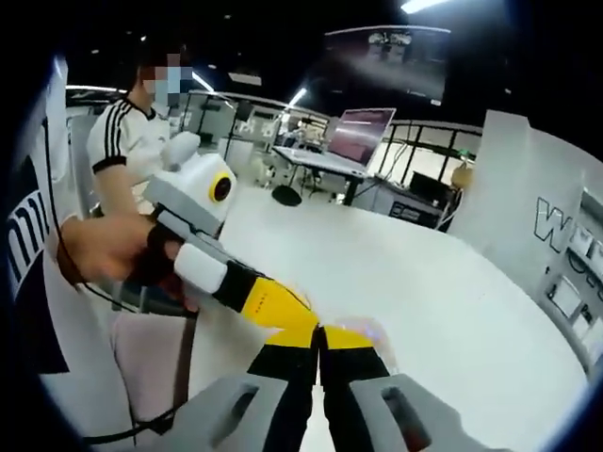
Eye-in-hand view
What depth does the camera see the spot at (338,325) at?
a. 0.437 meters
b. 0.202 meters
b

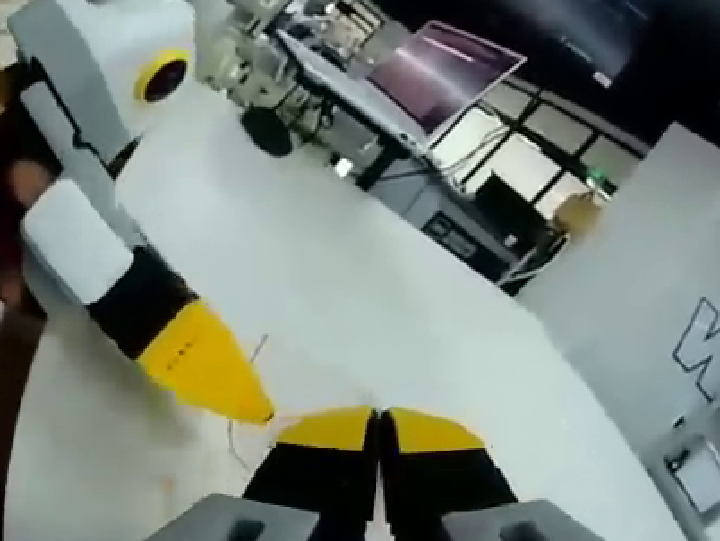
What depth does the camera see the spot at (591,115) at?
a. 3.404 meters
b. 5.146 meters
a

